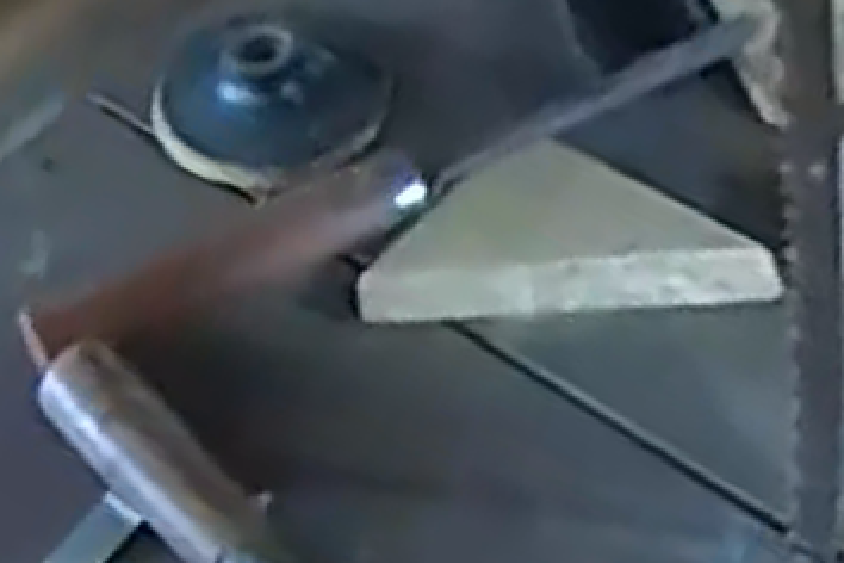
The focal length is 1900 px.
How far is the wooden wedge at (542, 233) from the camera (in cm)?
68.3
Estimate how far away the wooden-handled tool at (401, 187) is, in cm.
69.3
